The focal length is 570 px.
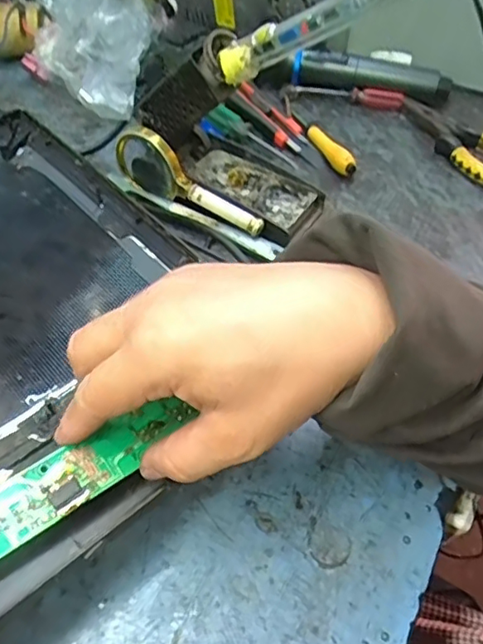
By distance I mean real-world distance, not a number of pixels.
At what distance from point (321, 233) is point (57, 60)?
0.45m

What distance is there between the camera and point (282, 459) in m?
0.37

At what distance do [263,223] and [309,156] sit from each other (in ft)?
0.50

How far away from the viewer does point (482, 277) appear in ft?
1.59

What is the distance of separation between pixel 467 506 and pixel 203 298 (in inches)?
10.16

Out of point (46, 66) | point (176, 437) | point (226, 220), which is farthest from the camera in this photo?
point (46, 66)

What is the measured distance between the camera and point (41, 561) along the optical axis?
27.9 cm

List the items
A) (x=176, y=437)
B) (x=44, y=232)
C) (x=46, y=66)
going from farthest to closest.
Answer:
(x=46, y=66), (x=44, y=232), (x=176, y=437)

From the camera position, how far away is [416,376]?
0.848ft

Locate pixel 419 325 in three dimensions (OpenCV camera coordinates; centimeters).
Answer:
(7.7, 0.2, 25.2)

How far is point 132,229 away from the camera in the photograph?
0.42 metres

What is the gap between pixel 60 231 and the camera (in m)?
0.42

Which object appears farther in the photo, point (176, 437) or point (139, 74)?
point (139, 74)

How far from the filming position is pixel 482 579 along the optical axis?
108.1 cm

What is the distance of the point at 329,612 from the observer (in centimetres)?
31.2

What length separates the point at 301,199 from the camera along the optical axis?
52.8 cm

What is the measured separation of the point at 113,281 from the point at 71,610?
206mm

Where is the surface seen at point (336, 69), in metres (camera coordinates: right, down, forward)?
(0.104, -0.277, 0.652)

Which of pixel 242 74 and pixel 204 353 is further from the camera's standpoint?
pixel 242 74

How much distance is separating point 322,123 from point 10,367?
446mm

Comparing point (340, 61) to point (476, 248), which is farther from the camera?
point (340, 61)

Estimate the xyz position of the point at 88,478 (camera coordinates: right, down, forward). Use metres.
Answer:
(-0.077, 0.078, 0.280)

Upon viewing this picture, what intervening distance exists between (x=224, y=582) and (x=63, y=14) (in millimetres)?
542
